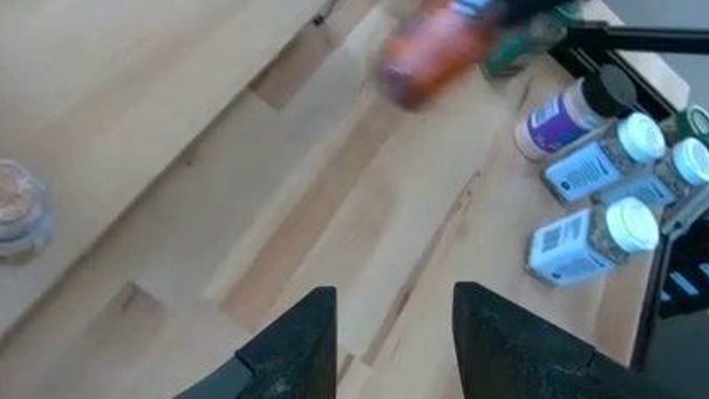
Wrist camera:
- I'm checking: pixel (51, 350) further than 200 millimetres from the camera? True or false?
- true
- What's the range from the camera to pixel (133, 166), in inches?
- Approximately 13.2 inches.
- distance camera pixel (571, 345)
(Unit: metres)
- Depth: 0.076 metres.
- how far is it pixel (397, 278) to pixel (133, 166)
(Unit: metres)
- That's roughly 0.221 metres.
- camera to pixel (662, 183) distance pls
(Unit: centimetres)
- Looks like 53.7 centimetres.
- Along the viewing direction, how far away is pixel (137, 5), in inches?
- About 14.9 inches.
